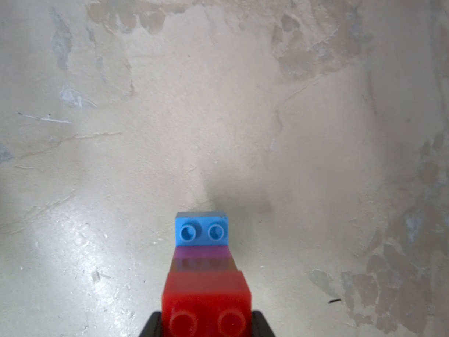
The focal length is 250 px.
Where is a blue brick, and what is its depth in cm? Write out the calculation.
Position in the image: (200, 228)
Edge pixels: (175, 229), (228, 228)
Apparent size = √((228 - 175)² + (229 - 228)²) = 53 px
Actual size ≈ 3.0 cm
Depth = focal length · actual size / apparent size = 250 · 3.0 / 53 = 14.2 cm
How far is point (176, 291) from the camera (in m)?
0.09
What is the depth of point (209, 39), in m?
0.20
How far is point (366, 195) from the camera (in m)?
0.21
